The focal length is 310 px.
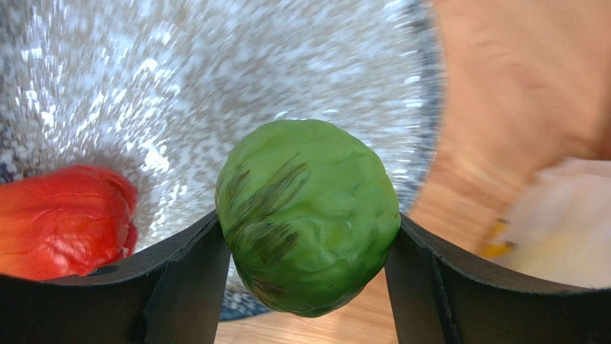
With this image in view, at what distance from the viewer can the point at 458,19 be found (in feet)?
0.789

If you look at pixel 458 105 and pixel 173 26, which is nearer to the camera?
pixel 173 26

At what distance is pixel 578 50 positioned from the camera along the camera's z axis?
0.292 m

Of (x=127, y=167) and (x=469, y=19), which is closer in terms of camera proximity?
(x=127, y=167)

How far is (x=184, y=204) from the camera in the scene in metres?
0.192

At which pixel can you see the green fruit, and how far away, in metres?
(308, 215), 0.090 metres

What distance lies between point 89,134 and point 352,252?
0.159 metres

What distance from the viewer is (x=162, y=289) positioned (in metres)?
0.074

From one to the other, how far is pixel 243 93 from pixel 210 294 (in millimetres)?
122

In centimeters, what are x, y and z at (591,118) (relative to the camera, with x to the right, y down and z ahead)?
(29.5, -5.9, 32.0)

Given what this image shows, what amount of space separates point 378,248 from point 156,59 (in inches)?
6.10

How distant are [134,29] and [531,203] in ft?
1.150

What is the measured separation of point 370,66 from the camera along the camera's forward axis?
214mm

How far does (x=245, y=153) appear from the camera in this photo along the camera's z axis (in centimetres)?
10.3

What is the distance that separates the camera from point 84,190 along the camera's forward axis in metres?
0.133

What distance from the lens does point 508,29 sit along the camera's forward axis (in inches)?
10.20

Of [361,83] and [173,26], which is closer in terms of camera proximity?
[173,26]

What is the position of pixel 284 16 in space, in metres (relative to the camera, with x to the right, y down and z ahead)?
(-0.015, -0.097, 0.188)
